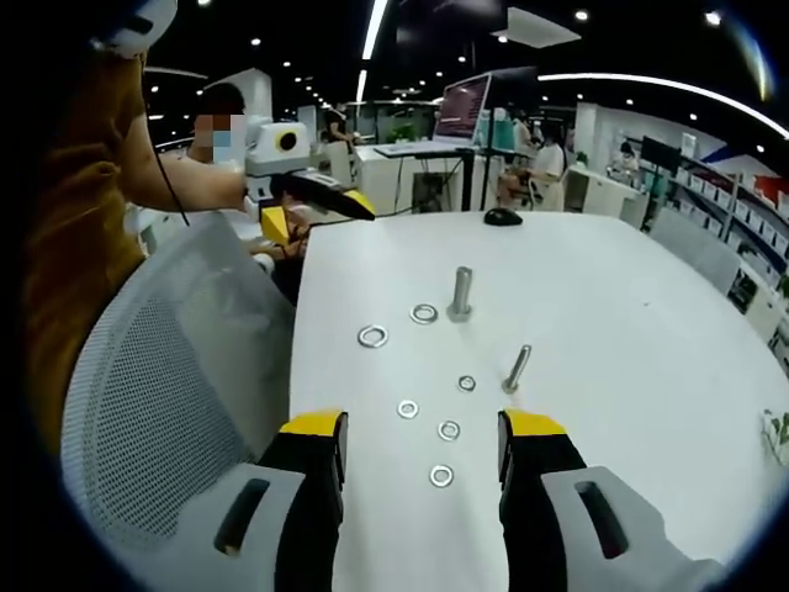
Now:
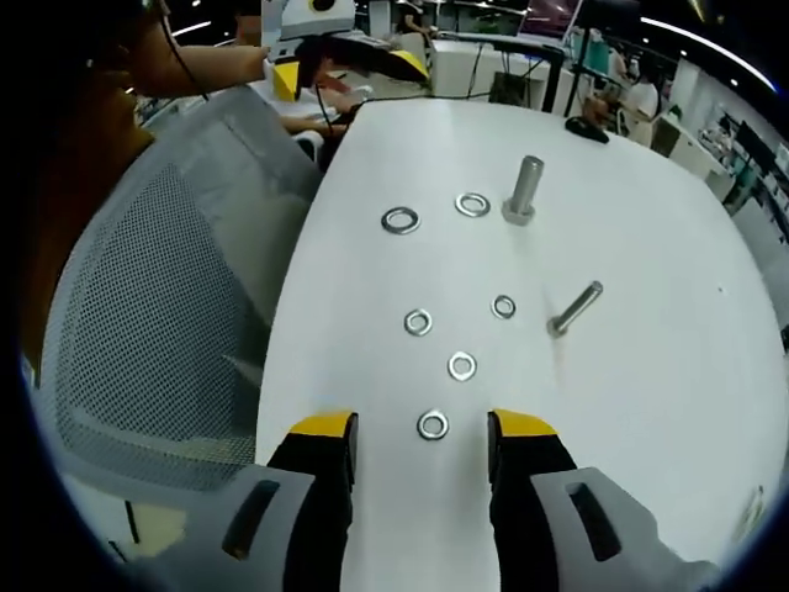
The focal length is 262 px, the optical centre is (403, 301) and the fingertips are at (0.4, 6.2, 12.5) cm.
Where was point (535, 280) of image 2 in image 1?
[485, 358]
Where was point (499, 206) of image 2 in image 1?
[444, 311]
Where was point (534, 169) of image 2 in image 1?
[466, 277]
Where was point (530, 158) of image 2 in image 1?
[462, 269]
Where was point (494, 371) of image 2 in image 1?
[473, 429]
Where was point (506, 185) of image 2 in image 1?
[446, 293]
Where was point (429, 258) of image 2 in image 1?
[402, 361]
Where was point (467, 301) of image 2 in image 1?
[439, 385]
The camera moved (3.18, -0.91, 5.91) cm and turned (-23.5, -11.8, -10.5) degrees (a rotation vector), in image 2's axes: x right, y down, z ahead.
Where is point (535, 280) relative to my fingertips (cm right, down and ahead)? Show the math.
Match in image 1: (485, 358)
Lens distortion: too large to triangulate
Depth ≈ 19.0 cm
Right of the camera ≈ 10.5 cm
Down from the camera ≈ -1.6 cm
From the fingertips = (right, down, depth) - fingertips = (10.5, -1.6, 19.0) - (0.4, 6.2, 12.5) = (10.1, -7.8, 6.5) cm
Between the fingers? no
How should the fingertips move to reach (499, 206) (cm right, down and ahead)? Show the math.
Match in image 1: (444, 311)
Lens distortion: too large to triangulate
Depth ≈ 23.4 cm
Right of the camera ≈ 9.5 cm
Down from the camera ≈ -9.3 cm
From the fingertips = (right, down, depth) - fingertips = (9.5, -9.3, 23.4) - (0.4, 6.2, 12.5) = (9.1, -15.5, 10.9) cm
Between the fingers? no
